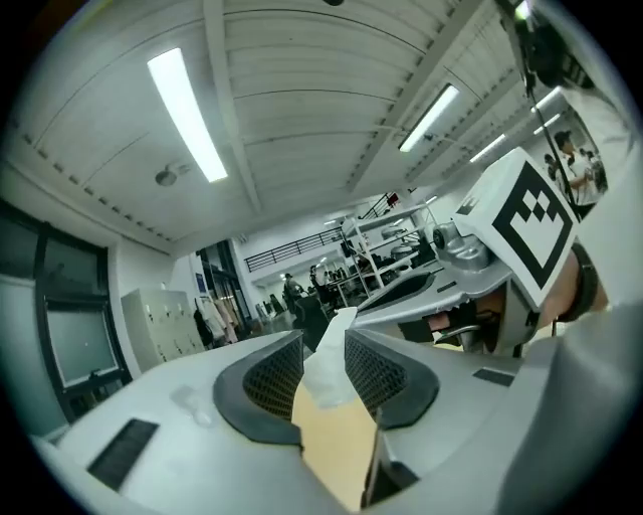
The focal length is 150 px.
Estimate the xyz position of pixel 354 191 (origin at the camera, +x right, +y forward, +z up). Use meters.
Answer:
(0.609, 3.108, 1.396)

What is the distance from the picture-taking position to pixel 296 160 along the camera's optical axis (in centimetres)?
185.6

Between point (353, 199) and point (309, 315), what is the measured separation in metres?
2.70

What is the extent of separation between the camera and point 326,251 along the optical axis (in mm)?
5038

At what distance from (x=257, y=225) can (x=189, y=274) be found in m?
1.83

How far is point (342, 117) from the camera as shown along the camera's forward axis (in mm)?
1398

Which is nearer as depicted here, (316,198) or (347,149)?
(347,149)

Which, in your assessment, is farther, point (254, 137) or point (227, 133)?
point (254, 137)

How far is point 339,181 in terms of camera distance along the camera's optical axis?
2756 millimetres

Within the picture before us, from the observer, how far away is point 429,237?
3.24 meters

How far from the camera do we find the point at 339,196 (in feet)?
9.82

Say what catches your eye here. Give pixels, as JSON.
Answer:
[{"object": "crumpled tissue", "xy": [327, 370]}]

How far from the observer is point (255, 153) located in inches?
57.86

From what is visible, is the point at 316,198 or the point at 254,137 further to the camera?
the point at 316,198

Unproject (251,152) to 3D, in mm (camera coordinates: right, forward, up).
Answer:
(-844, 1435, 1184)

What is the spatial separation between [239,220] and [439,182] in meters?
5.75

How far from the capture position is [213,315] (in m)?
2.35

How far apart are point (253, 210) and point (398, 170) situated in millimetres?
3238
